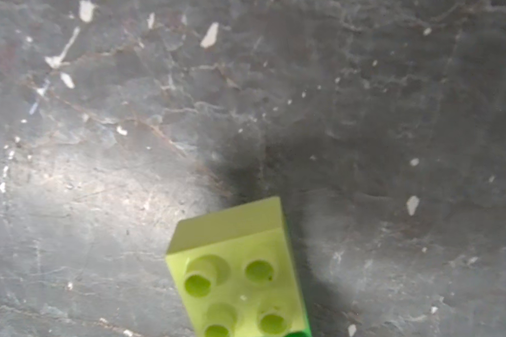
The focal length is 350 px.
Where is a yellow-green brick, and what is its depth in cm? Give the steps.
Location: (231, 264)
Opposite edges: (177, 289), (293, 263)
Size in the image = sqrt((293 - 177)**2 + (289 - 263)**2) = 119 px
Actual size ~ 3.1 cm
Distance = focal length * actual size / size in the image = 350 * 3.1 / 119 = 9.1 cm
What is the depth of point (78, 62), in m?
0.108
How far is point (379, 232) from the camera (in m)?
0.128
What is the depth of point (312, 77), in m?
0.106
